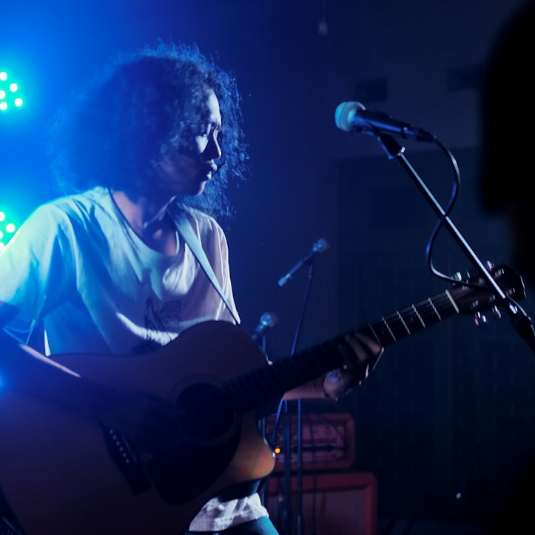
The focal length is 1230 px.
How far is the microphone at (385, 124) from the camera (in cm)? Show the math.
Edges: (334, 120), (433, 135)
Physical span across the view ≈ 21.7 cm
Span in pixels = sqrt((433 - 334)^2 + (135 - 120)^2) = 100 px
Distance = focal length * physical span / span in pixels = 1230 * 21.7 / 100 = 266.9 cm
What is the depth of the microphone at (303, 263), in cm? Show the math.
Edges: (327, 240), (280, 288)
Physical span across the view ≈ 28.8 cm
Span in pixels = sqrt((327 - 280)^2 + (288 - 240)^2) = 67 px
Distance = focal length * physical span / span in pixels = 1230 * 28.8 / 67 = 528.7 cm
